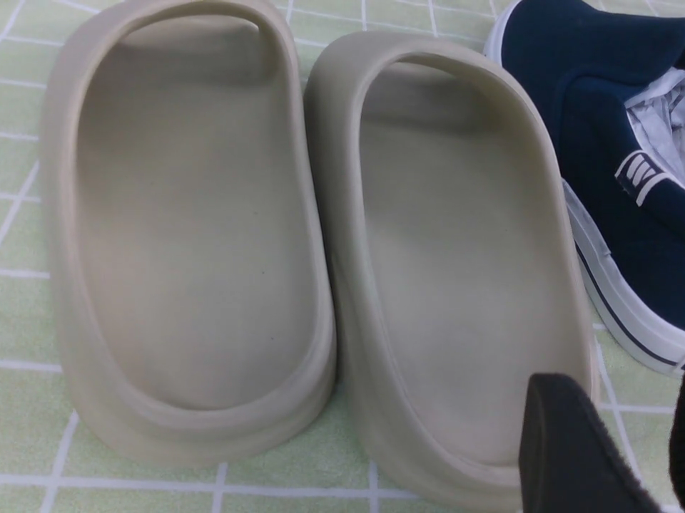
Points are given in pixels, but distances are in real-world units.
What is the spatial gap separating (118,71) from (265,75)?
0.072m

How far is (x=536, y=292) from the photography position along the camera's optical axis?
0.281 m

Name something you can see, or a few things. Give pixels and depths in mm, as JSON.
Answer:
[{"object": "tan slides", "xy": [446, 271], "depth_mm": 292}, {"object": "navy shoes", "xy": [675, 214], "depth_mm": 275}]

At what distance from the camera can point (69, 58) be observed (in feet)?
0.933

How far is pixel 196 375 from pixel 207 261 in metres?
0.053

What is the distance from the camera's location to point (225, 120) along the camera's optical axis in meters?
0.326

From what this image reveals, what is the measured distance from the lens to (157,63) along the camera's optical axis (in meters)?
0.338

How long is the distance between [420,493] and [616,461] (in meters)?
0.164

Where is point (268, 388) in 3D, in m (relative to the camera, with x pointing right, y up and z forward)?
(-0.027, -0.049, 0.240)

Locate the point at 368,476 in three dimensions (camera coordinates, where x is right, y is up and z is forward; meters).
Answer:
(0.010, -0.084, 0.244)

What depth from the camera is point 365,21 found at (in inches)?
18.94

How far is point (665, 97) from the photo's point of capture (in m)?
0.349

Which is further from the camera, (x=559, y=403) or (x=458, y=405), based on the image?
(x=458, y=405)

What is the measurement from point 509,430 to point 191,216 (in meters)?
0.163

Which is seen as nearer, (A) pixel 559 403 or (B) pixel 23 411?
(A) pixel 559 403

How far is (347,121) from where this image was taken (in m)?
0.259

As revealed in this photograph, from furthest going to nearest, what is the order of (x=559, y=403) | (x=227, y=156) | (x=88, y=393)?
(x=227, y=156), (x=88, y=393), (x=559, y=403)

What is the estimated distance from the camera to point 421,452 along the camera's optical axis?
212 mm
